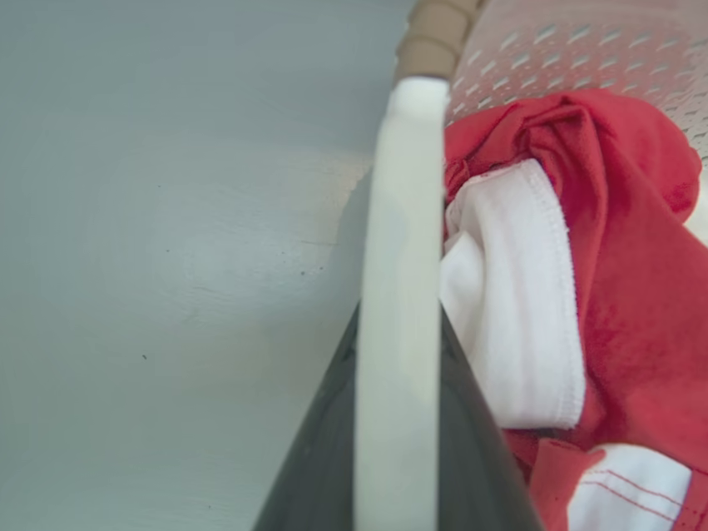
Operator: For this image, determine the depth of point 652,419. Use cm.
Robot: It's roughly 10.9 cm from the lens.
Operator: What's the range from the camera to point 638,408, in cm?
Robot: I'd estimate 11.0 cm.
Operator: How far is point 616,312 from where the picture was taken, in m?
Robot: It's roughly 0.122 m from the lens.
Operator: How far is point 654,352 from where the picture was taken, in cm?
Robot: Close to 11.6 cm.
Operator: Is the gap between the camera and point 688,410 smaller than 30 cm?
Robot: yes
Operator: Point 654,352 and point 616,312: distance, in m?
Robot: About 0.016 m apart.
